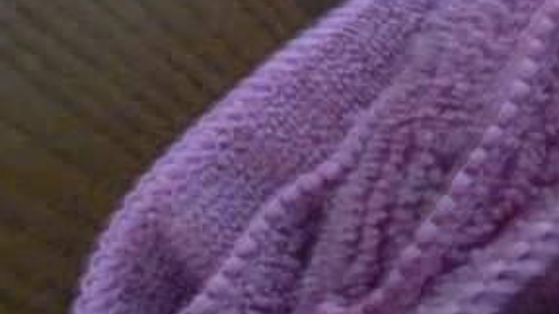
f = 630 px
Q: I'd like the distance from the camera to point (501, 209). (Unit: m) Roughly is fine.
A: Point (501, 209) sits about 0.07m away.
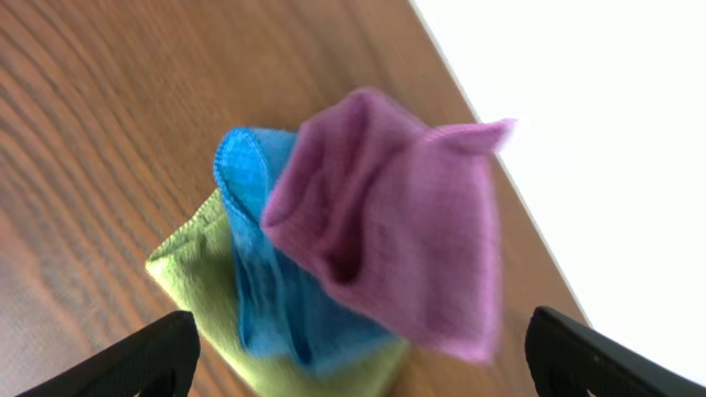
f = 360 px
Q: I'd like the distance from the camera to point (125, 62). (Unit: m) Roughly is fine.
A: Point (125, 62) sits about 0.21m away.
